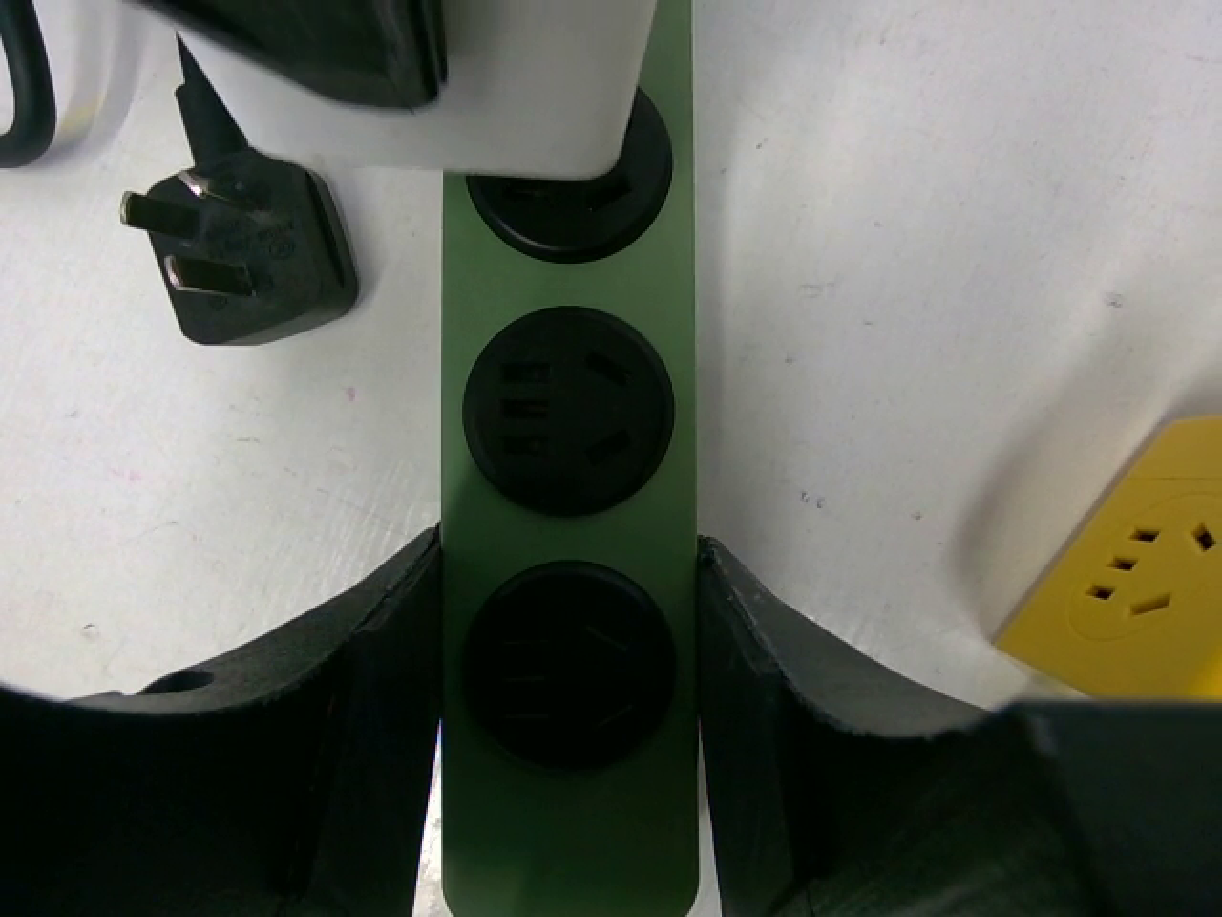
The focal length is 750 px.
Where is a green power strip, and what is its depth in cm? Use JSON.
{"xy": [569, 843], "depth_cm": 13.1}
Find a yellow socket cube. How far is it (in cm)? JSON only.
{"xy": [1129, 572], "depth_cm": 12.7}
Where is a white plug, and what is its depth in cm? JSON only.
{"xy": [516, 96], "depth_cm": 8.4}
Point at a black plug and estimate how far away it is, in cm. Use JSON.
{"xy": [237, 249], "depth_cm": 15.0}
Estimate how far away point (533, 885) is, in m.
0.132
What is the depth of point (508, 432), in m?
0.129
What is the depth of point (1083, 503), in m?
0.153
